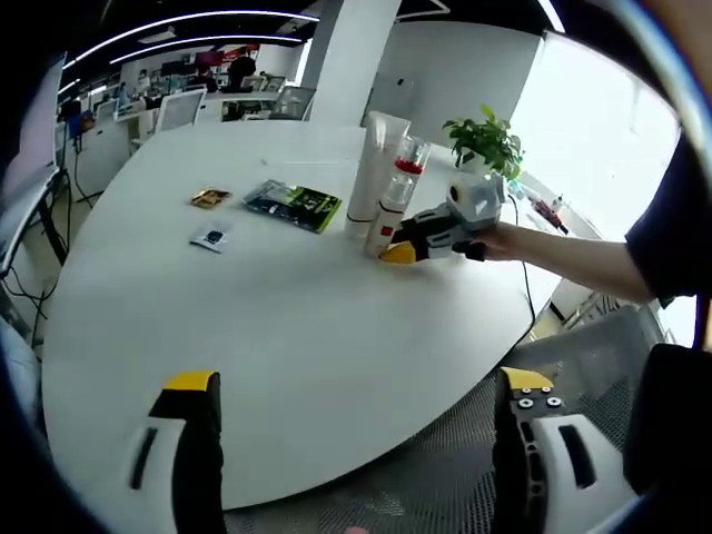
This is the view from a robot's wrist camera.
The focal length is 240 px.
(1) Along the viewing direction, how far away is the spot at pixel x=424, y=443?
Solution: 6.6in
(2) Along the viewing direction, how far away is the spot at pixel x=476, y=98?
Solution: 75.0in
(3) Along the viewing direction, how far away is the spot at pixel x=255, y=397?
Solution: 6.4in
(4) Along the viewing direction, how far away is the spot at pixel x=448, y=238?
Solution: 12.0in
(5) Along the viewing direction, how far away is the spot at pixel x=397, y=289?
Solution: 11.9in
(6) Along the viewing direction, how far away is the spot at pixel x=243, y=374?
Solution: 6.9in
